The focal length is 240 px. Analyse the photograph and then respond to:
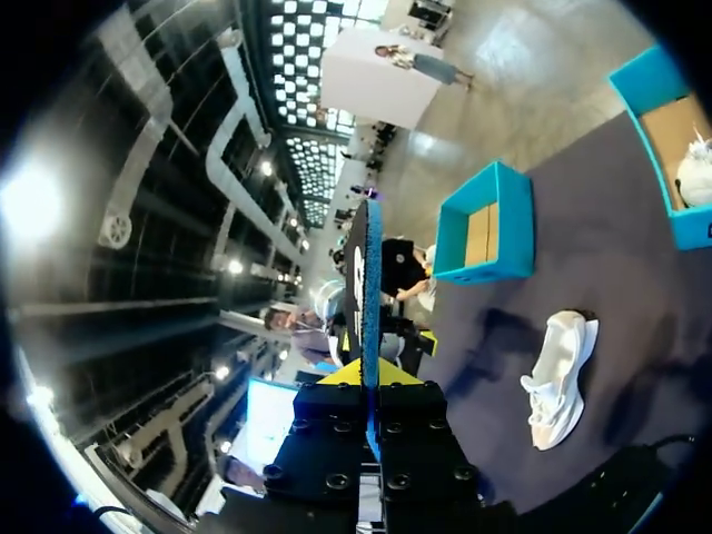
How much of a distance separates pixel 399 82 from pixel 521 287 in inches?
227.27

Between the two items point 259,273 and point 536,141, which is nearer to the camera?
point 536,141

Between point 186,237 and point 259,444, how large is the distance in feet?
16.562

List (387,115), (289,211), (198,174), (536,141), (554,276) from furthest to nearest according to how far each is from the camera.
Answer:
1. (289,211)
2. (387,115)
3. (198,174)
4. (536,141)
5. (554,276)

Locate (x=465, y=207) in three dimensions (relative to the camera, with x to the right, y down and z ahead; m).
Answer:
(0.363, -0.256, 0.831)

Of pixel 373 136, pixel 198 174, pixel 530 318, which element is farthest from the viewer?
pixel 373 136

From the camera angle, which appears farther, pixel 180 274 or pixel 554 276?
pixel 180 274

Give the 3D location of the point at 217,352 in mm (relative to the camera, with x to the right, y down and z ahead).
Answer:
(-4992, 2540, 6093)

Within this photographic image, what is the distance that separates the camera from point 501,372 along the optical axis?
0.534 meters

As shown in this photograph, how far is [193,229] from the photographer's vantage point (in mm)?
4543

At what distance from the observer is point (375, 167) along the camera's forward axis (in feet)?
24.536

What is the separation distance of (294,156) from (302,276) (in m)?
4.396

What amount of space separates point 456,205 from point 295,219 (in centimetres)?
824.7

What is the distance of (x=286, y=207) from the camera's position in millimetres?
7969

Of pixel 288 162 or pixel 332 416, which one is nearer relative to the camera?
pixel 332 416

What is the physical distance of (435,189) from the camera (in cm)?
355.5

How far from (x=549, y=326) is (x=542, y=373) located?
9.1cm

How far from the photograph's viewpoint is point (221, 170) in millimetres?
4804

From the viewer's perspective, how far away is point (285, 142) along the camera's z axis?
6954 mm

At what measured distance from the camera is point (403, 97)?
4.527 meters

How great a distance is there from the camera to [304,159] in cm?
749.2

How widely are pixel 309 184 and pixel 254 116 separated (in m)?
3.470

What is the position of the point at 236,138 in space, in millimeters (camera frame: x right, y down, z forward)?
(-3760, -3763, 4920)
